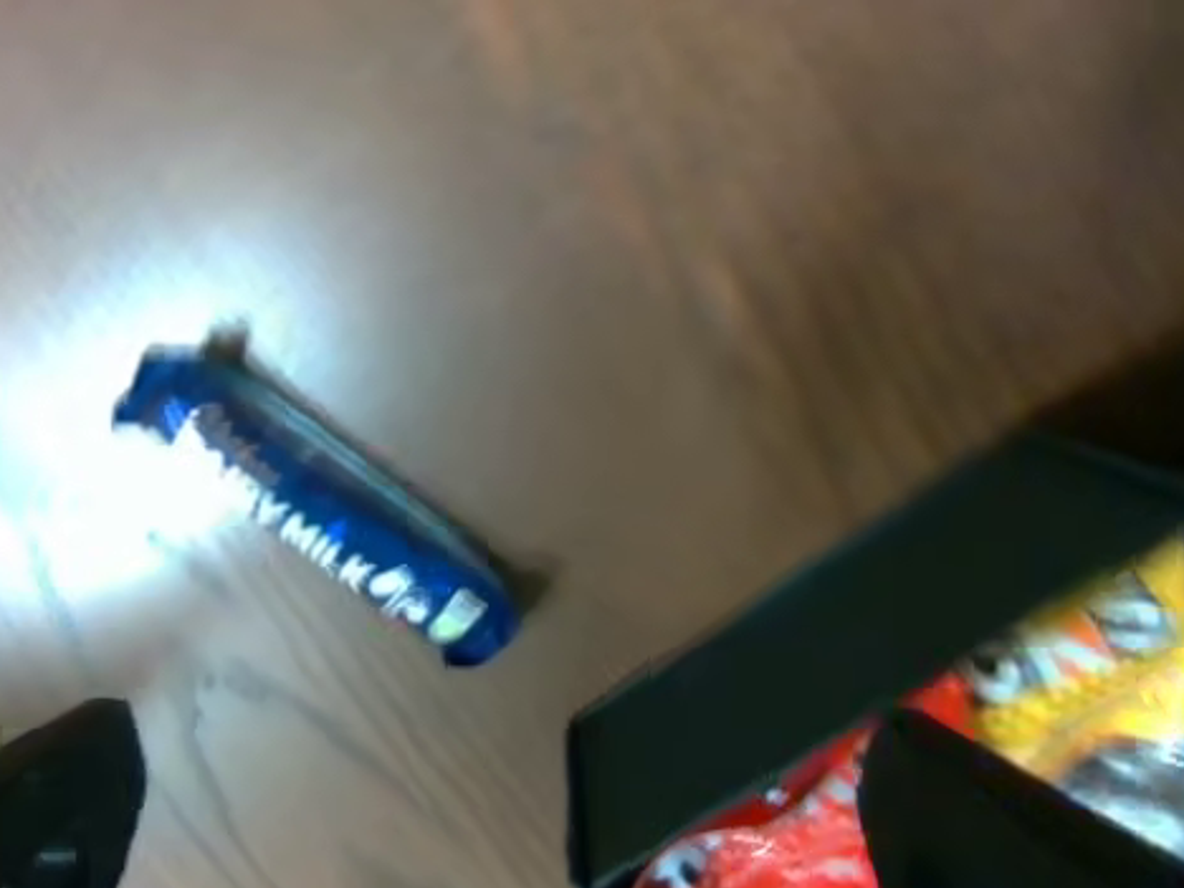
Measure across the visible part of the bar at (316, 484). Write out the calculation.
Actual span ≈ 14.7 cm
Endpoints: (144, 360), (516, 628)
Span in the image = sqrt((516 - 144)^2 + (628 - 360)^2) = 458 px
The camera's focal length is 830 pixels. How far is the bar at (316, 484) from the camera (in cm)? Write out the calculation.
Distance from the camera = focal length * actual span / span in the image = 830 * 14.7 / 458 = 26.6 cm
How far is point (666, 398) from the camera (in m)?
0.265
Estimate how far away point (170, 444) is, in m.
0.258
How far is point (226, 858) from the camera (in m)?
0.321
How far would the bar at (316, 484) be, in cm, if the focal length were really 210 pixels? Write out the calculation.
Distance from the camera = focal length * actual span / span in the image = 210 * 14.7 / 458 = 6.7 cm
